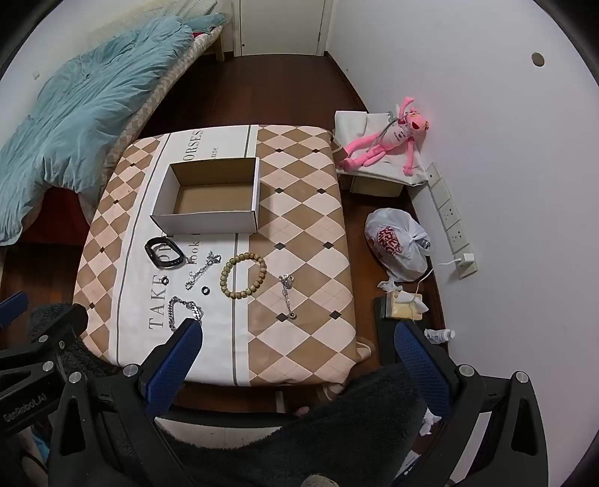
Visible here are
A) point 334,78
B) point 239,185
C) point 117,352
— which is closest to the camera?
point 117,352

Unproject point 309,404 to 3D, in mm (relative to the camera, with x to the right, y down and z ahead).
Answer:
(40, 500, 659)

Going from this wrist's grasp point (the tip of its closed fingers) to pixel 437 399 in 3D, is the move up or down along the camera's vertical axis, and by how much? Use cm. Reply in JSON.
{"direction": "down", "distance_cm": 1.7}

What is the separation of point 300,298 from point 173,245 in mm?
239

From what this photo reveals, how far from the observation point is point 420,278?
33.62 inches

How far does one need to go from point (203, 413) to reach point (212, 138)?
1.989ft

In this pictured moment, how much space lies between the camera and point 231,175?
0.421m

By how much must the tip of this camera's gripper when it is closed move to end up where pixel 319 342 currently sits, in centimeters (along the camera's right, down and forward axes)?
(3.3, 9.9, 21.3)

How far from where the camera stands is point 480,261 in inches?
21.96

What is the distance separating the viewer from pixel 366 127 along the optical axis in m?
0.939

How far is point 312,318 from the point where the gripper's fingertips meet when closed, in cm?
23.6

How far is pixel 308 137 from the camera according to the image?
20.46 inches

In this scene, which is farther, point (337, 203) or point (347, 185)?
point (347, 185)

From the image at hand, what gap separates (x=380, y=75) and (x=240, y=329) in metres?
1.388

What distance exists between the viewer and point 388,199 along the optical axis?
1000 millimetres

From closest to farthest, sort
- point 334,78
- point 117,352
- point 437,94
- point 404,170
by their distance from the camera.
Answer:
1. point 117,352
2. point 437,94
3. point 404,170
4. point 334,78

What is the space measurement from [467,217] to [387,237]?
29.5 cm

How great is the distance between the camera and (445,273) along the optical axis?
0.739 m

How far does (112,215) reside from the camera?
1.294 feet

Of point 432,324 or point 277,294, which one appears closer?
point 277,294

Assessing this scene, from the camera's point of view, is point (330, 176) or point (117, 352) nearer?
point (117, 352)

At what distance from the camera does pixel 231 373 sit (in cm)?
31.1

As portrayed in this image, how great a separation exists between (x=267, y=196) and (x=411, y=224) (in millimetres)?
593

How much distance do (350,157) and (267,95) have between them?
0.984 metres

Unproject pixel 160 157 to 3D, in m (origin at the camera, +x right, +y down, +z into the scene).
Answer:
(-0.344, -0.243, 0.467)

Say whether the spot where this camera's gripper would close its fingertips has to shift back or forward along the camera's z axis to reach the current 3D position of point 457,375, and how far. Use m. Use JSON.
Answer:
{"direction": "back", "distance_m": 0.069}

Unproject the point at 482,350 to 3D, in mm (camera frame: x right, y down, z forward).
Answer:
(596, 306, 519)
